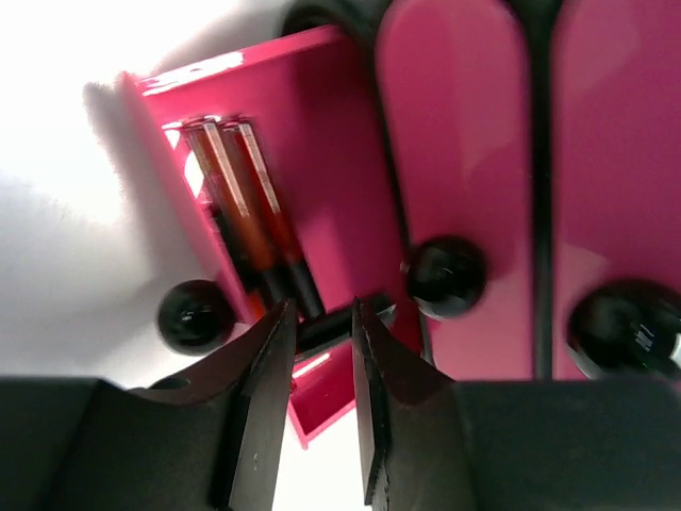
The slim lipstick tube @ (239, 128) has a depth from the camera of 16.5 centimetres.
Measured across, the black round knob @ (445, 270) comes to 2.7 centimetres.
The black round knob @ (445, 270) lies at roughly 14.2 centimetres from the camera.
